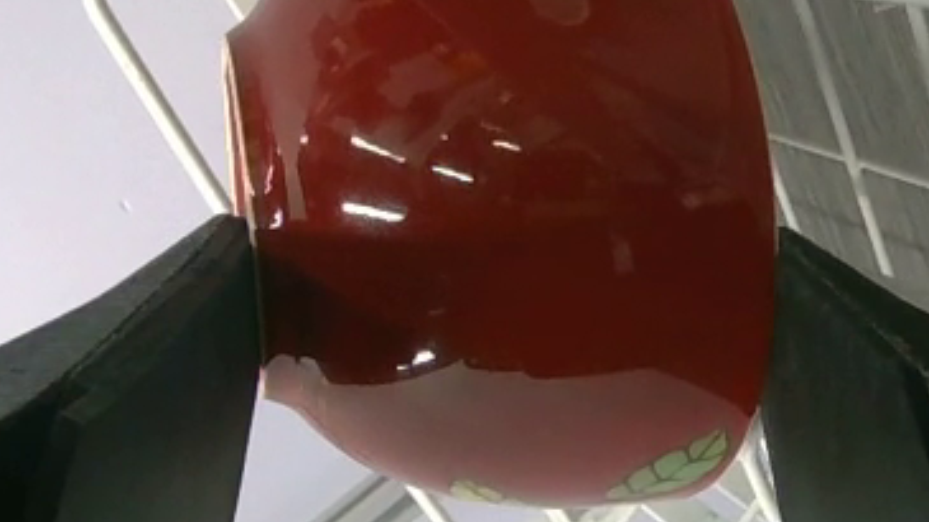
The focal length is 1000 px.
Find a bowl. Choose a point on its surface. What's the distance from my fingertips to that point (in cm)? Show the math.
Where the fingertips would meet: pixel (509, 242), depth ≈ 14.9 cm
Bowl: pixel (505, 166), depth ≈ 12.3 cm
Ahead = object depth - fingertip depth = 12.3 - 14.9 = -2.6 cm
Right of the fingertips ≈ 0.0 cm
Down from the fingertips ≈ -1.2 cm
Distance = √(ahead² + right² + down²) = √((-2.6)² + 0.0² + (-1.2)²) = 2.9 cm
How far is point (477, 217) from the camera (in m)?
0.124
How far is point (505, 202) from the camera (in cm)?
12.3
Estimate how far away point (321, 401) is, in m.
0.135
